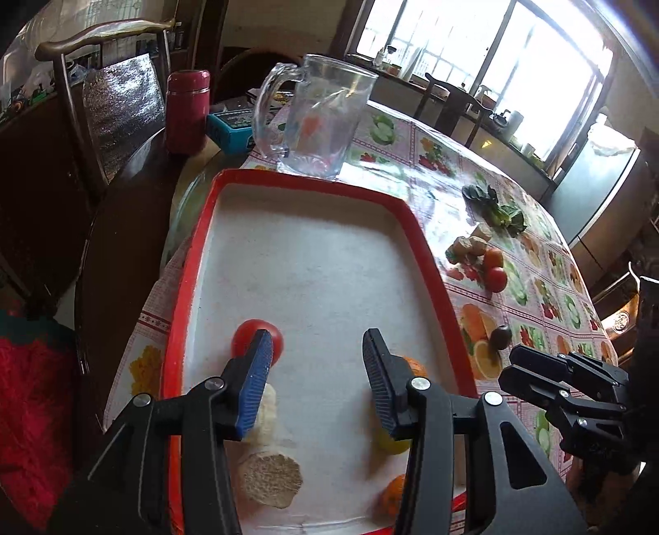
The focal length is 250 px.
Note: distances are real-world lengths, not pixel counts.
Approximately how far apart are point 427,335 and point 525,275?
29.7cm

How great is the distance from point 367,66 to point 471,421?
5.579 feet

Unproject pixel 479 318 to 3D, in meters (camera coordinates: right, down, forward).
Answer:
(0.180, 0.054, 0.236)

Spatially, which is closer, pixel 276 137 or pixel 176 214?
pixel 176 214

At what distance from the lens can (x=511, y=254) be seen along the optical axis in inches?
13.76

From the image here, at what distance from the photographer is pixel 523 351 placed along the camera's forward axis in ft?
0.45

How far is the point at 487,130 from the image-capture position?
1.18 m

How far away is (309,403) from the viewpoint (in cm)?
14.7

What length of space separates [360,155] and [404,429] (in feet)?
1.26

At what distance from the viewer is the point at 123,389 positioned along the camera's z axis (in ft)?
0.39

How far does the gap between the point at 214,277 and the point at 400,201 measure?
0.21m

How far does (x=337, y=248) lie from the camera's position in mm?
235

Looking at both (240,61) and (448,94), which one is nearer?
(448,94)

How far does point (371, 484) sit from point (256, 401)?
0.375 feet

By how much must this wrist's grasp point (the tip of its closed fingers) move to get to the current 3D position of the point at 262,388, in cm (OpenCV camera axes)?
(-2.2, 1.3, -3.8)

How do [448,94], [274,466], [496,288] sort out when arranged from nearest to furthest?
[274,466]
[496,288]
[448,94]

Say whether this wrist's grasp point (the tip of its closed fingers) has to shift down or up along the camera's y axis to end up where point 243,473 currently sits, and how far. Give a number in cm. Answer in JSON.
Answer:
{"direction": "down", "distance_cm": 6.5}

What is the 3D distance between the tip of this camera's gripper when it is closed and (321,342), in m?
0.05

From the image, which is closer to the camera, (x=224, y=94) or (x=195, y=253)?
(x=195, y=253)

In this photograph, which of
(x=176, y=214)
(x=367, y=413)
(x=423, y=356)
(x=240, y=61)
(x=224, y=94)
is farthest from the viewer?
(x=224, y=94)

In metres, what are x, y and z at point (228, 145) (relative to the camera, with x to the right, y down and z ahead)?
(-0.113, -0.160, 0.284)

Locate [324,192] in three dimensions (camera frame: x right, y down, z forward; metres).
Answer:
(0.008, -0.081, 0.257)

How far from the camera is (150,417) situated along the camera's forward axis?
0.185 feet

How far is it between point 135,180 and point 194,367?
287 millimetres

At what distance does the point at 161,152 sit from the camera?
1.059ft

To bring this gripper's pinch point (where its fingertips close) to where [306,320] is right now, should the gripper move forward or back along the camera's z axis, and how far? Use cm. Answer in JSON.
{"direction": "forward", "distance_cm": 5.3}

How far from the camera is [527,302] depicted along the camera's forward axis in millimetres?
286
